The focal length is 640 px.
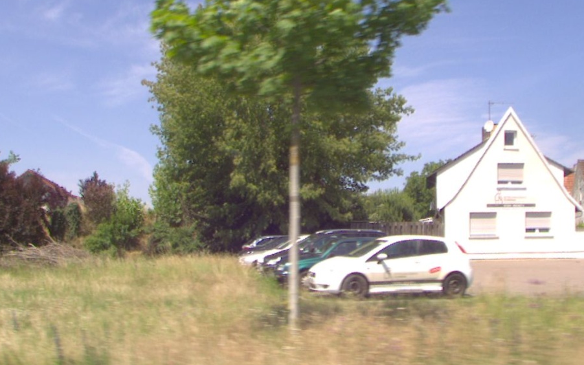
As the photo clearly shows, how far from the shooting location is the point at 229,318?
7.62 metres

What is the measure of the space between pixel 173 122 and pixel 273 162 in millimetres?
4939

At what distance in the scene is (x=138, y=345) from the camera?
6.35m

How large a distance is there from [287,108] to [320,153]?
74.5 ft

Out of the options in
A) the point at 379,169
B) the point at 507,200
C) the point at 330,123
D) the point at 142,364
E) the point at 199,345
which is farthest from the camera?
the point at 507,200

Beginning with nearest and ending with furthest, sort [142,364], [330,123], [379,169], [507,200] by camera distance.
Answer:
[142,364]
[330,123]
[379,169]
[507,200]

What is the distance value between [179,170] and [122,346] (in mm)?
27410

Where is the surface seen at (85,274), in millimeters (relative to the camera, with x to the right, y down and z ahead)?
(-5718, 2445, 17480)

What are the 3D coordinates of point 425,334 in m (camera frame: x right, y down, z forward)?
(1.27, 1.39, 5.91)

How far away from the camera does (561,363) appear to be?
4891 millimetres

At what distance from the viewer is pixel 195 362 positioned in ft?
18.6

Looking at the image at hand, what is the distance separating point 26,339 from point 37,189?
2585 centimetres

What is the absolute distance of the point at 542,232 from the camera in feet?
119

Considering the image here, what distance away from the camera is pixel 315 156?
30.0 m

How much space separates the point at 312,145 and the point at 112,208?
11.5m

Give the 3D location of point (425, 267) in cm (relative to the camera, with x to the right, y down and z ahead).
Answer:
(318, 194, 1494)

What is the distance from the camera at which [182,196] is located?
123 feet

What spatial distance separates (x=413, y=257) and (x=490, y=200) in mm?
22002

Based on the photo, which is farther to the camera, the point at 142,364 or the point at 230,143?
the point at 230,143

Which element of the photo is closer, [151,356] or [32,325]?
[151,356]

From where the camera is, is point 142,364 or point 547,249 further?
point 547,249

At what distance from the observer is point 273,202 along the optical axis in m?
31.3

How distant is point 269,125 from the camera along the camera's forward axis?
101ft
